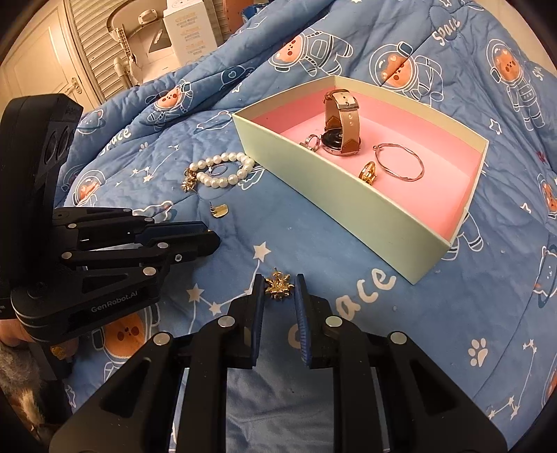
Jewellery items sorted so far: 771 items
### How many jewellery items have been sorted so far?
771 items

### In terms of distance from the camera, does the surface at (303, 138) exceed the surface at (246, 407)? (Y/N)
Y

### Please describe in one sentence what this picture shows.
A black gripper is positioned over a small gold ornament on a blue patterned fabric, beside an open box and several pieces of jewellery.

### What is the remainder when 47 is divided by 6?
The remainder is 5.

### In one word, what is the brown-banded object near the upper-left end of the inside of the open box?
Watch

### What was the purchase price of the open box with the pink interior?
Cannot be determined from the photo.

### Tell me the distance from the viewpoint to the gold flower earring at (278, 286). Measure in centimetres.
12.1 centimeters

